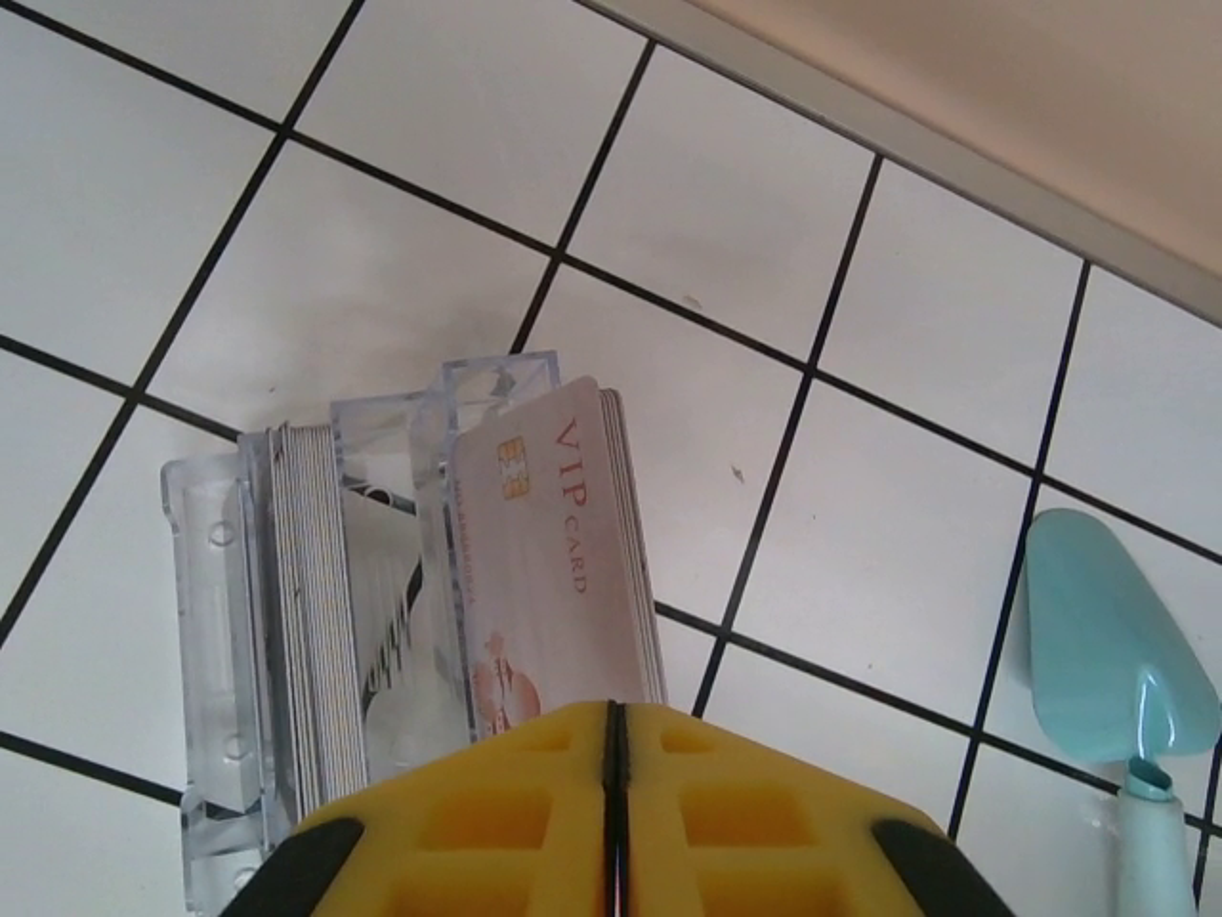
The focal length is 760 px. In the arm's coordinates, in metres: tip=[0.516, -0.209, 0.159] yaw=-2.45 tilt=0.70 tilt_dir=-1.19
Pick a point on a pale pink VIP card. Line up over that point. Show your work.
Pale pink VIP card: at (545, 554)
Spot straight below the gripper: (555, 699)
Gap right in the image ≈ -0.003 m
Gap up in the image ≈ 0.026 m
Image right, in the arm's axes = (cos(yaw), sin(yaw)) = (cos(-2.45), sin(-2.45)) = (-0.770, -0.638)
Image up, in the arm's axes = (-sin(yaw), cos(yaw)) = (0.638, -0.770)
Move = gap right × image right + gap up × image up = -0.003 × (-0.770, -0.638) + 0.026 × (0.638, -0.770) = (0.019, -0.018) m
Goal = tip + move = (0.516, -0.209) + (0.019, -0.018) = (0.535, -0.227) m
Length of the move = √(0.019² + (-0.018)²) = 0.026 m
Lined up already (within 0.02 m)? 0.026 ≥ 0.02, so no
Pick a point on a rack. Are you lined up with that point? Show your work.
Rack: at (230, 631)
Spot straight below the gripper: (555, 699)
Gap right in the image ≈ -0.078 m
Gap up in the image ≈ 0.010 m
Image right, in the arm's axes = (cos(yaw), sin(yaw)) = (cos(-2.45), sin(-2.45)) = (-0.770, -0.638)
Image up, in the arm's axes = (-sin(yaw), cos(yaw)) = (0.638, -0.770)
Move = gap right × image right + gap up × image up = -0.078 × (-0.770, -0.638) + 0.010 × (0.638, -0.770) = (0.066, 0.042) m
Goal = tip + move = (0.516, -0.209) + (0.066, 0.042) = (0.582, -0.167) m
Length of the move = √(0.066² + 0.042²) = 0.078 m
Lined up (within 0.02 m)? 0.078 ≥ 0.02, so no
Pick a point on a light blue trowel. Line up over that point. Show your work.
Light blue trowel: at (1108, 640)
Spot straight below the gripper: (555, 699)
Gap right in the image ≈ 0.207 m
Gap up in the image ≈ 0.005 m
Image right, in the arm's axes = (cos(yaw), sin(yaw)) = (cos(-2.45), sin(-2.45)) = (-0.770, -0.638)
Image up, in the arm's axes = (-sin(yaw), cos(yaw)) = (0.638, -0.770)
Move = gap right × image right + gap up × image up = 0.207 × (-0.770, -0.638) + 0.005 × (0.638, -0.770) = (-0.156, -0.136) m
Goal = tip + move = (0.516, -0.209) + (-0.156, -0.136) = (0.360, -0.345) m
Length of the move = √((-0.156)² + (-0.136)²) = 0.207 m
Lined up already (within 0.02 m)? 0.207 ≥ 0.02, so no
